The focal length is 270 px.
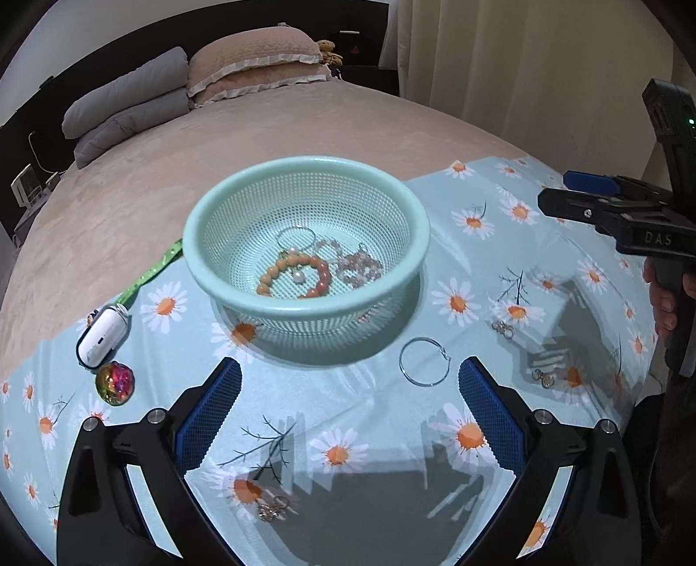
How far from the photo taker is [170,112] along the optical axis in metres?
0.80

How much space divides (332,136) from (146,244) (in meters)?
0.41

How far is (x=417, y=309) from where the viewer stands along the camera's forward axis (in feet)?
0.82

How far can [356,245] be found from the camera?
300mm

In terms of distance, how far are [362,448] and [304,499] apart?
0.191ft

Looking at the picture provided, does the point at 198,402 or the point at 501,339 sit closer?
the point at 198,402

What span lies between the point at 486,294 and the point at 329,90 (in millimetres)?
995

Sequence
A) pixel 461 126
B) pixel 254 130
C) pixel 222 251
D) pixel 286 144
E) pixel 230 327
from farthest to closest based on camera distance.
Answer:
1. pixel 461 126
2. pixel 254 130
3. pixel 286 144
4. pixel 222 251
5. pixel 230 327

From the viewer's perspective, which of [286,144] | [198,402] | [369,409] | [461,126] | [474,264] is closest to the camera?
[198,402]

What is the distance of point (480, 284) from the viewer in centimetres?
27.4

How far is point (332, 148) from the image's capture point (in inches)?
18.46

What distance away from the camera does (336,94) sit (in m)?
0.81

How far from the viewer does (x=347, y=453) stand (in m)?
0.17

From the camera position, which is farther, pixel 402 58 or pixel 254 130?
pixel 402 58

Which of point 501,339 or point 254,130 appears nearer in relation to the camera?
point 501,339

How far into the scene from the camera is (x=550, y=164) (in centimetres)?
85.8

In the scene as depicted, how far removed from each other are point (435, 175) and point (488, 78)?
3.555 ft

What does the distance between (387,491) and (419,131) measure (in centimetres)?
66.4

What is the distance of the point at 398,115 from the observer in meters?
0.64

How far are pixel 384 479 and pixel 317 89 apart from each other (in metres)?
1.20

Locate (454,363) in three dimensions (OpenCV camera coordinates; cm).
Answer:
(9.4, 7.0, 21.8)

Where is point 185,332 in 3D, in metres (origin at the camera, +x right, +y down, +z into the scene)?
(-0.152, 0.046, 0.219)

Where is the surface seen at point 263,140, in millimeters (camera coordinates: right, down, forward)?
(-184, -309, 510)
